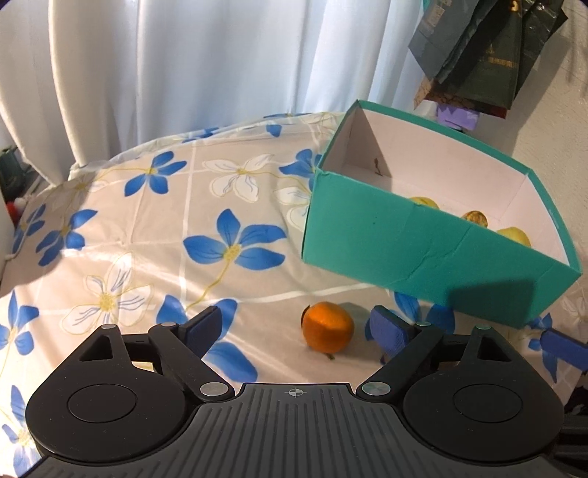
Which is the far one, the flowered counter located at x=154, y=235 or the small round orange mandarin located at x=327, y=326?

flowered counter

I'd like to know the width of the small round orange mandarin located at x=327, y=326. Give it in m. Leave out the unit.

0.043

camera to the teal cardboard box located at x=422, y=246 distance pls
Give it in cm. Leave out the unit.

20.7

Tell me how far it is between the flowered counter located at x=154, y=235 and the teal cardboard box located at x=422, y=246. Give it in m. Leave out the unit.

0.272

